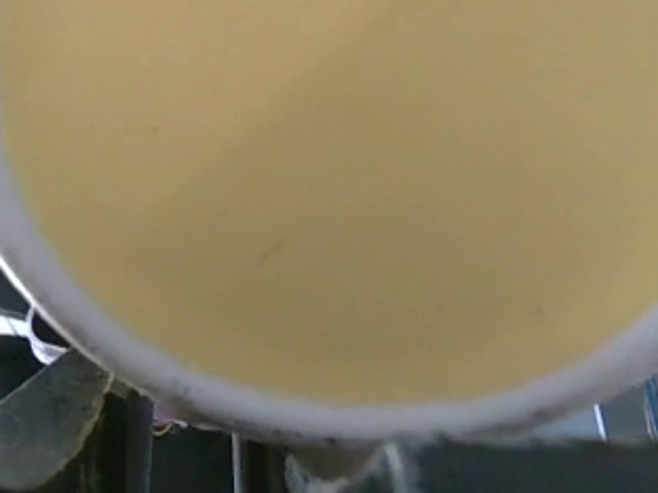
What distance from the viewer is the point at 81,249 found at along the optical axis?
0.077 meters

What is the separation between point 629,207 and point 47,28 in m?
0.056

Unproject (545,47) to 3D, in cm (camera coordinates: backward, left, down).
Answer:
(-7.7, -1.9, -1.8)

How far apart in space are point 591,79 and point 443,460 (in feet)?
0.171

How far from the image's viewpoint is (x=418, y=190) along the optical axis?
79mm

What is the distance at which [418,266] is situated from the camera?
80mm

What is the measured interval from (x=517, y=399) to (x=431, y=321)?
0.012m

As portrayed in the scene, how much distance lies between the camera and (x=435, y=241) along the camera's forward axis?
0.080 meters

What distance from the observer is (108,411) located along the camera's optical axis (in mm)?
82

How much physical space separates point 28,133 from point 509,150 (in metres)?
0.045

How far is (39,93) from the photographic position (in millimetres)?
74

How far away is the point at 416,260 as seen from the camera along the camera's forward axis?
0.080 m

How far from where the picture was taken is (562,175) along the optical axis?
0.261 feet

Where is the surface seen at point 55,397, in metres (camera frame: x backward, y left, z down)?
(-0.084, 0.028, 0.016)

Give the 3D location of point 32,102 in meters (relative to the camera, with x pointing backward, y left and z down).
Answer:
(-0.074, 0.028, -0.014)

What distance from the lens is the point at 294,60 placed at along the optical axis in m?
0.075

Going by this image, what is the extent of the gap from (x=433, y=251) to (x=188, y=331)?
0.080 feet
